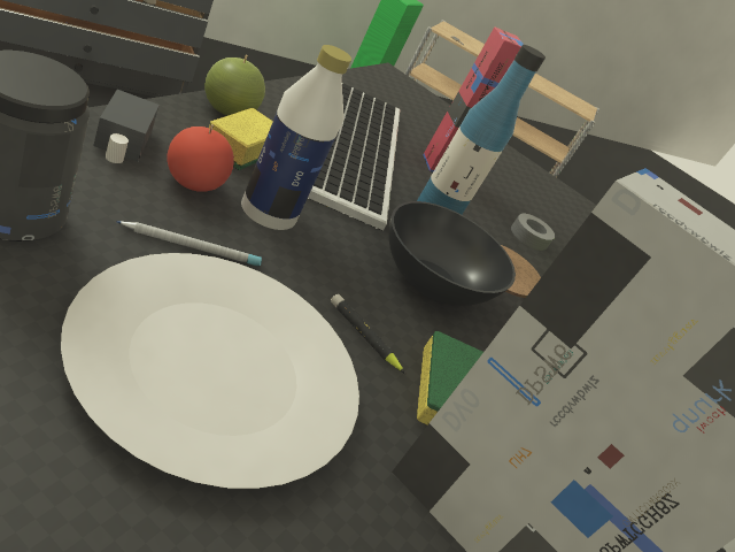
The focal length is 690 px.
Operator: How far is the keyboard near <361, 160> from the cap near <116, 148>? [mm] A rough figure will do. Number only.
Robot: 333
Operator: Let me know the depth of the cap near <116, 148>. [mm] A rough figure will do. Number only.
Robot: 685
Operator: Which is farther from the spot the photo was taken from, the surface at <645, 186> or the bowl near <448, 254>?
Robot: bowl near <448, 254>
Operator: Checking: how far is the surface at <531, 450> from my camera right now? [mm] A rough figure will do. Number only.
Robot: 466
